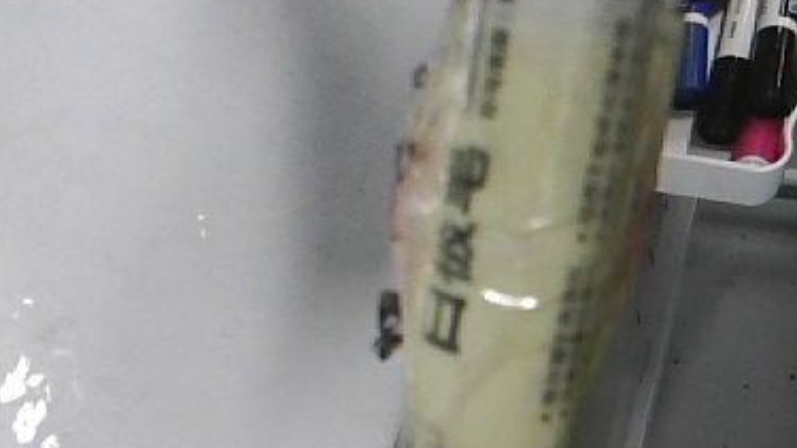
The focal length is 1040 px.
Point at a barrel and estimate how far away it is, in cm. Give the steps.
Pixel: (526, 294)
Endpoints: (399, 280), (606, 329)
Size in pixels = √((606 − 399)² + (329 − 280)²) = 213 px
Physical size ≈ 1.8 cm
Depth = focal length × physical size ÷ size in pixels = 1040 × 1.8 ÷ 213 = 8.8 cm
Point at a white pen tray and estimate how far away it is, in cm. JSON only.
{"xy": [704, 166], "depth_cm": 38.1}
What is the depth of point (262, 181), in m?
0.191
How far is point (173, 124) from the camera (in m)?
0.183
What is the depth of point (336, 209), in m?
0.198
